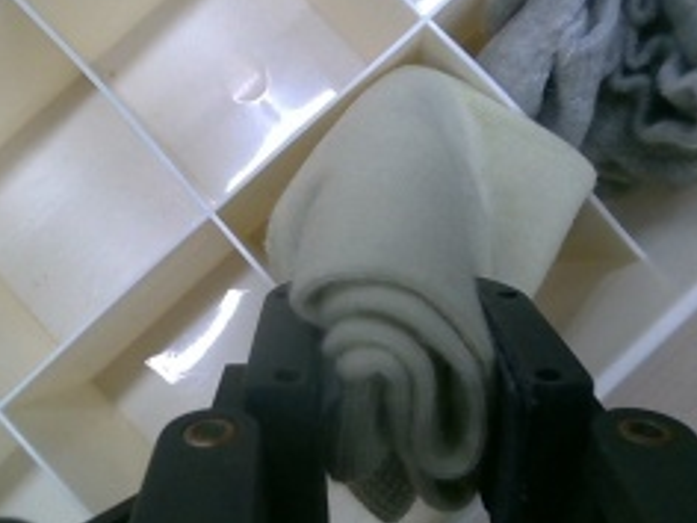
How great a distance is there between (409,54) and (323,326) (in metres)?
0.07

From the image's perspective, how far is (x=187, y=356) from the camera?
0.17m

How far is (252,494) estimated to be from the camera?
0.06 m

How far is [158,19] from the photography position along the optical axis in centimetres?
17.3

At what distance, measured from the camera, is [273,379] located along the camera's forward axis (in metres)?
0.08

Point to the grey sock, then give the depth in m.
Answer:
(663, 54), 0.125 m

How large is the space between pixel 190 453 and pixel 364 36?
0.12 m

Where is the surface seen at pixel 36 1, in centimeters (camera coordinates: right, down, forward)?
(-6.6, -5.5, 13.6)

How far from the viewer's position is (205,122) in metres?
0.17

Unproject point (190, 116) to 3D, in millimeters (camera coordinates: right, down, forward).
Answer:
(-42, -39, 172)

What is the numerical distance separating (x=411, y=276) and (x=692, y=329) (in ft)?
0.42

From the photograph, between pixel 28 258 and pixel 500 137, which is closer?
pixel 500 137

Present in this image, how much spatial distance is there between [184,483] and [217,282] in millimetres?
110

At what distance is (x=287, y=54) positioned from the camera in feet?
0.57

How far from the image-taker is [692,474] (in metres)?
0.06

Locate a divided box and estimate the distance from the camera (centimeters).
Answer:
(1, 187), 16.9 centimeters

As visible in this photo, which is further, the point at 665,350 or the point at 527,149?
the point at 665,350

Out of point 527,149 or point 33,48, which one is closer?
point 527,149

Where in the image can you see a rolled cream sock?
[429, 246]

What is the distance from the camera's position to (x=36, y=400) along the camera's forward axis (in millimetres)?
135
